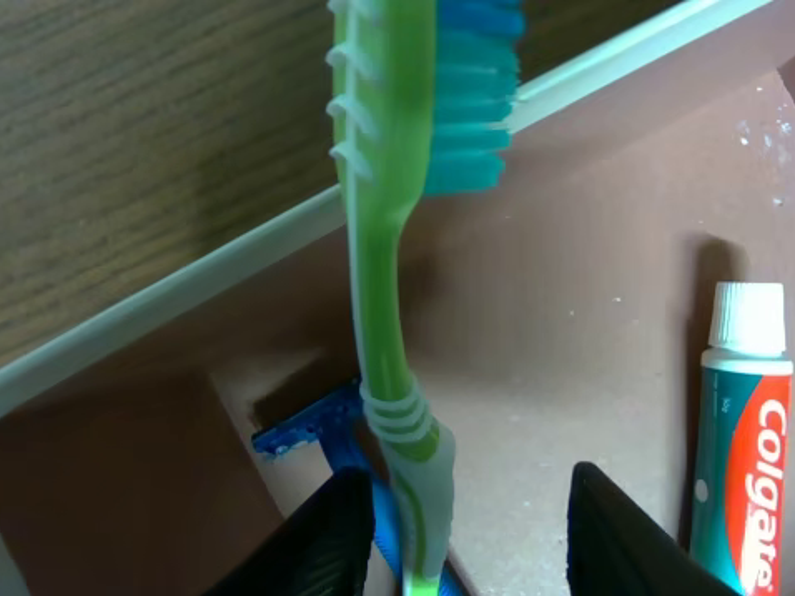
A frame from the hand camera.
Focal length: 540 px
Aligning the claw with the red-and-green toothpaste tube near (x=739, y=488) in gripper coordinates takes 7.1cm to the right and 2.8cm down.
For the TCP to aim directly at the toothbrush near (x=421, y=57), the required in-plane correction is 0.3cm to the left and 7.0cm up.
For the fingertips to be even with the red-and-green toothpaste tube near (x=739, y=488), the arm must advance 2.9cm.
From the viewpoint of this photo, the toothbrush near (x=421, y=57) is 5.8cm away.
